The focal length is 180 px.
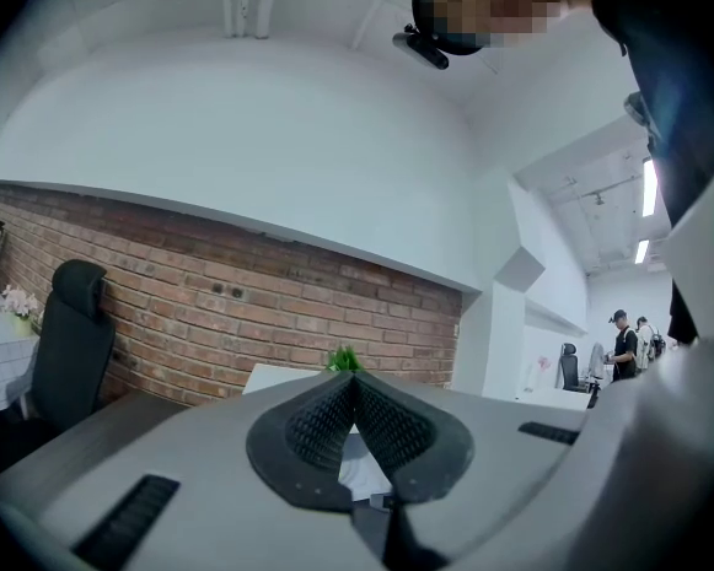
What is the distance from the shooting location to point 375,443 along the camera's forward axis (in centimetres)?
8.2

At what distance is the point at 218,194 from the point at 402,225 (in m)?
0.655

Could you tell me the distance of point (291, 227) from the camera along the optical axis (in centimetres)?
53.6

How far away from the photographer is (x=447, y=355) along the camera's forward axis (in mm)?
899

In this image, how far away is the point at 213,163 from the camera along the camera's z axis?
45.1cm

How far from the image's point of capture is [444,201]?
82.9 centimetres

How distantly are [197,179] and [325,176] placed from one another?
433 millimetres

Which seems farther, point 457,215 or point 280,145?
point 457,215

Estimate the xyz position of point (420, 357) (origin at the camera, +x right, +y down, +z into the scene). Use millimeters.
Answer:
(304, 346, 827)

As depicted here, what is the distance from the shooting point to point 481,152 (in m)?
1.037

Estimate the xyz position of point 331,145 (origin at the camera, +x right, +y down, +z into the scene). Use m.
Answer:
(-0.100, -0.555, 0.625)

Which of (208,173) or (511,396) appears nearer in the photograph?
(208,173)

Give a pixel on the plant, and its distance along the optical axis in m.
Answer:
(344, 359), 0.390 m

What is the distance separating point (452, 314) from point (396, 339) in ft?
1.283

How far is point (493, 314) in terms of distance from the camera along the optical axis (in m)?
0.796

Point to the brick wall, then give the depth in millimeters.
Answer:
(205, 301), 524 millimeters

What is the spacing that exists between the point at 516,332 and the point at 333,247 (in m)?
1.111

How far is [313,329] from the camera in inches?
25.95

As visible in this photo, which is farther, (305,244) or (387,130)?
(387,130)
